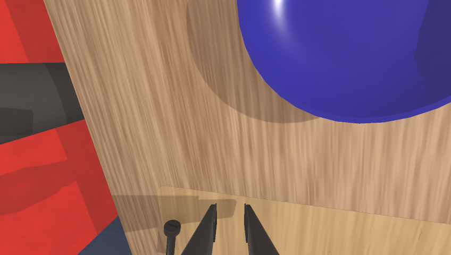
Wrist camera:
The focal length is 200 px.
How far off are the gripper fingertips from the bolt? 0.061 metres
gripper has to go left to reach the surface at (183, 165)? yes
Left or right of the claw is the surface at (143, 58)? left
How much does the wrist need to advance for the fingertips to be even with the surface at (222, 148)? 0.006 metres
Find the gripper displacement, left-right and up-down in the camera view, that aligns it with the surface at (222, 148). left by 0.006 metres, then up by 0.051 metres
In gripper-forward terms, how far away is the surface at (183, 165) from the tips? 0.017 metres
